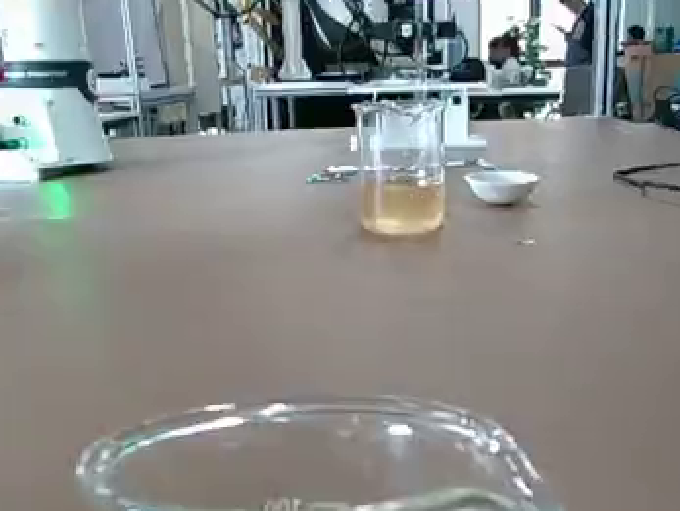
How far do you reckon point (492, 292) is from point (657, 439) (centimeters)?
19.2 cm
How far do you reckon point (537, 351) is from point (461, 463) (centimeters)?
22.3 cm
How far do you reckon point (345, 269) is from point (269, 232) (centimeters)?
15.3 cm
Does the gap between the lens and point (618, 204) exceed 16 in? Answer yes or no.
yes
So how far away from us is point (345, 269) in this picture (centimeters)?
51.1 cm
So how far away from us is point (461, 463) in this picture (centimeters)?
13.5 cm
